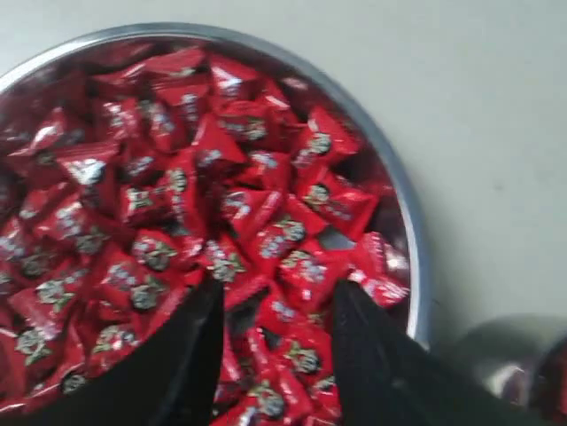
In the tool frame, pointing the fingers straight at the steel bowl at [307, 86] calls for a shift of 1.5 centimeters to the right and 4.6 centimeters up.
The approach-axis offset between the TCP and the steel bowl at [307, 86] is 12.5 centimeters.
